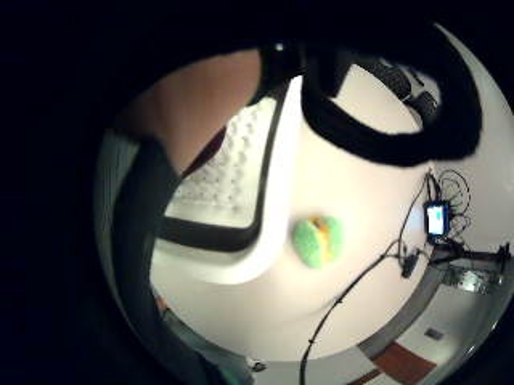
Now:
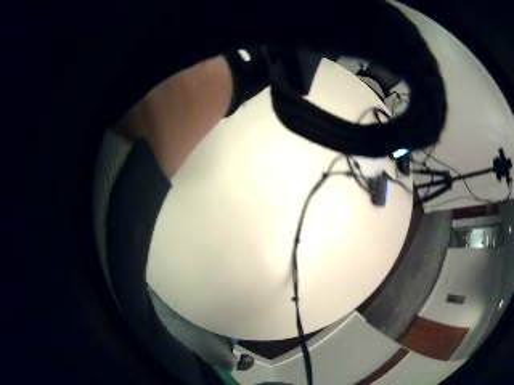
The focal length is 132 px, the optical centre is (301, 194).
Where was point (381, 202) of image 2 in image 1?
[408, 275]
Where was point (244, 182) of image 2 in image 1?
[322, 275]
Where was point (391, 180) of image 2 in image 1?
[419, 253]
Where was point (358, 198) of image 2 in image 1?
[394, 273]
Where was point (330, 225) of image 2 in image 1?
[370, 296]
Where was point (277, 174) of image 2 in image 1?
[350, 266]
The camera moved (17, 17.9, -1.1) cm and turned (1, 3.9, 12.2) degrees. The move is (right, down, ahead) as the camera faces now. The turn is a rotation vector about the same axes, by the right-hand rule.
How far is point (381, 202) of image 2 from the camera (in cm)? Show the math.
In image 1: (408, 275)
Lens distortion: too large to triangulate
Depth by eye ≈ 31.9 cm
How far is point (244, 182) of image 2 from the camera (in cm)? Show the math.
In image 1: (322, 275)
Lens distortion: too large to triangulate
Depth by eye ≈ 24.0 cm
